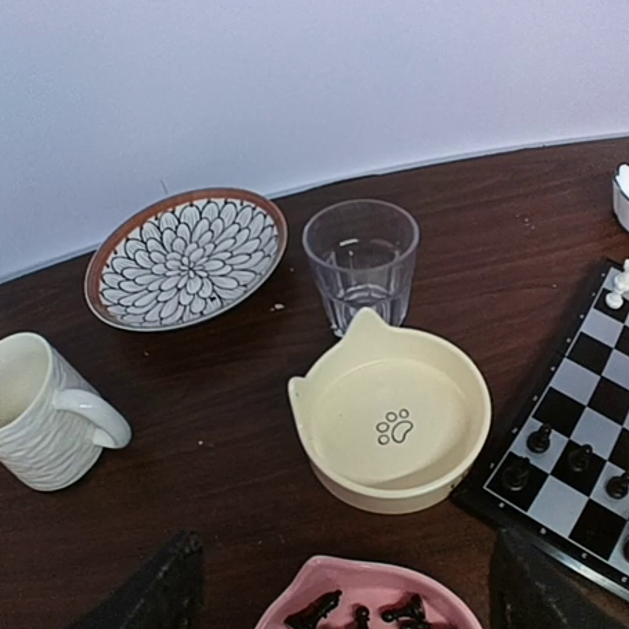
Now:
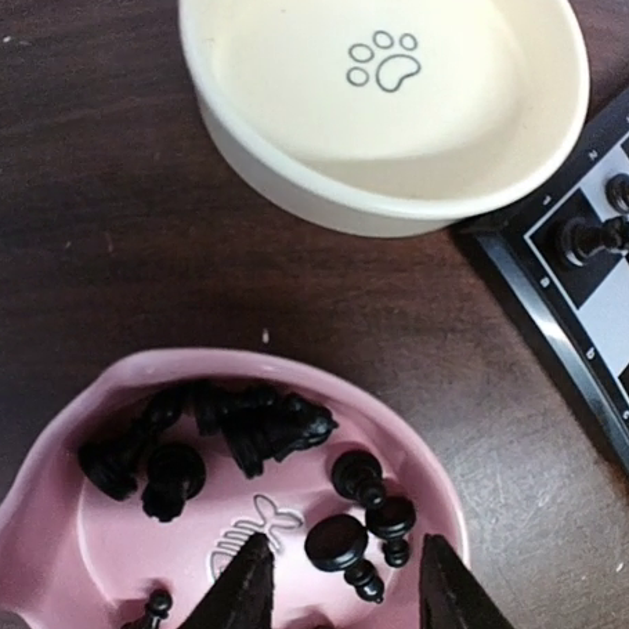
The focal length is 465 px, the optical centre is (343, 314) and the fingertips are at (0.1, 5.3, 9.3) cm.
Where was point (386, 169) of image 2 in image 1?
[408, 478]
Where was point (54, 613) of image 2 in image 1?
out of view
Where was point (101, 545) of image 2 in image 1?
out of view
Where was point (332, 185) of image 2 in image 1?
[384, 492]
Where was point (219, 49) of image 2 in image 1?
[316, 441]
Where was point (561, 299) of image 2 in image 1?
[515, 510]
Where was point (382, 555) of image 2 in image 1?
out of view
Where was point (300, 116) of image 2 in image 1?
[362, 465]
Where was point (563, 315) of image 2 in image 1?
[519, 518]
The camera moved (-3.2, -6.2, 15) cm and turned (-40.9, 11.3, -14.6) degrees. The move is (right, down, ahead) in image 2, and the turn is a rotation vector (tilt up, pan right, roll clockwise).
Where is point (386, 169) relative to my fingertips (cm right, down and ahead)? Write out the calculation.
Same point in image 1: (408, 478)
Lens distortion: small
Without the rotation = (408, 478) rotated by (40.9, -11.3, 14.6) degrees = (314, 133)
Shift in x = 314 − 386 = -72 px
Pixels from centre = 314 − 343 = -29 px
Depth = (focal length × move right − pixels from centre × move ahead) ÷ shift = (465 × (-3.2) − (-29) × 15) ÷ (-72) = (-1488 − (-435)) ÷ (-72) = -1053 ÷ (-72) = 14.6 cm
Right of the camera ≈ 1.4 cm
Down from the camera ≈ -4.8 cm
Offset = (right, down, depth) − fingertips = (1.4, -4.8, 14.6) − (0.1, 5.3, 9.3) = (1.3, -10.1, 5.3) cm
Would the fingertips close on that exact spot? no
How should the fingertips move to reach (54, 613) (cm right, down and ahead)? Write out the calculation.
Same point in image 1: out of view, so can't triangulate
Depth ≈ 9.6 cm
Right of the camera ≈ -8.2 cm
Down from the camera ≈ 8.5 cm
Offset = (right, down, depth) − fingertips = (-8.2, 8.5, 9.6) − (0.1, 5.3, 9.3) = (-8.3, 3.2, 0.3) cm
Would the fingertips close on that exact spot? no
